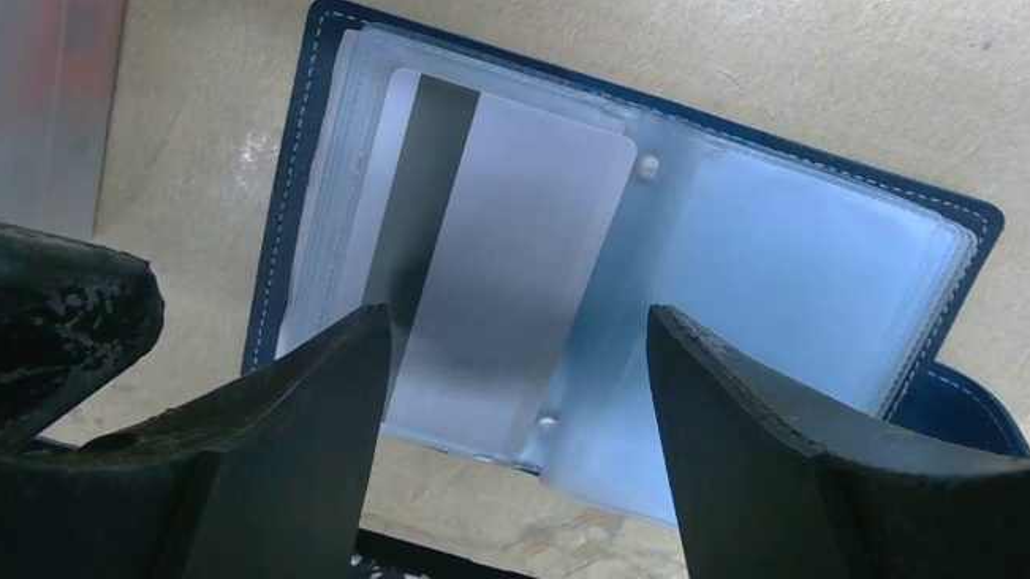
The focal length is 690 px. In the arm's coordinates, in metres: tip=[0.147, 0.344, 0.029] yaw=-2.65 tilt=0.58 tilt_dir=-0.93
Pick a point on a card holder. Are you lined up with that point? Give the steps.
Card holder: pixel (518, 200)
Spot straight below the gripper: (519, 313)
Gap right in the picture: about -0.001 m
Gap up in the picture: about 0.026 m
Picture right, in the arm's axes = (cos(yaw), sin(yaw)) = (cos(-2.65), sin(-2.65)) = (-0.882, -0.472)
Picture up, in the arm's axes = (-sin(yaw), cos(yaw)) = (0.472, -0.882)
Move = gap right * picture right + gap up * picture up = -0.001 * (-0.882, -0.472) + 0.026 * (0.472, -0.882) = (0.013, -0.022) m
Target = tip + move = (0.147, 0.344) + (0.013, -0.022) = (0.160, 0.322) m
Length of the move = sqrt(0.013^2 + (-0.022)^2) = 0.026 m
Lined up (within 0.02 m)? 0.026 >= 0.02, so no
